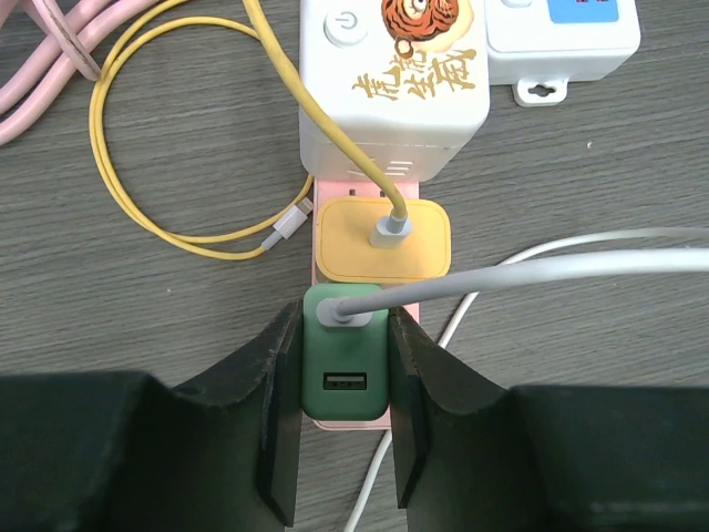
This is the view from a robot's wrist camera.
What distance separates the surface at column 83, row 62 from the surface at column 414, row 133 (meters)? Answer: I get 0.142m.
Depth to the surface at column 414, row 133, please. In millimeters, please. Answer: The surface at column 414, row 133 sits about 130mm away.
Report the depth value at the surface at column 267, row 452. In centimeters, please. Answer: 8.6cm, roughly.
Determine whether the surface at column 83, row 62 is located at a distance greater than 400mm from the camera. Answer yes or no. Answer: no
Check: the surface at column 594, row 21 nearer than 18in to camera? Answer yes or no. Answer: yes
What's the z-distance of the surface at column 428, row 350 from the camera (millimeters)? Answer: I'd estimate 102mm.
